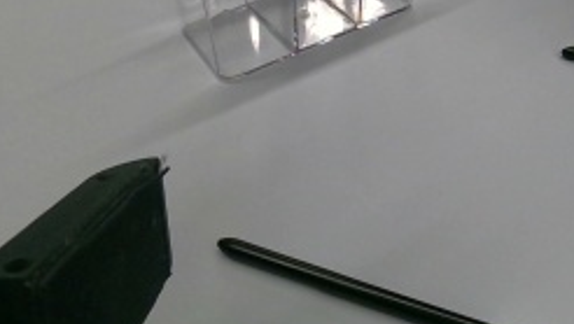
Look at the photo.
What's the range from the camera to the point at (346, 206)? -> 20.9cm.
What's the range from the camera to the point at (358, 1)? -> 26.8cm.
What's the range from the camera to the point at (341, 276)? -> 18.6cm.
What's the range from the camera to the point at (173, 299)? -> 18.9cm.
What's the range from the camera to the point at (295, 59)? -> 27.1cm.
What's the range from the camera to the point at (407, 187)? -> 21.3cm.
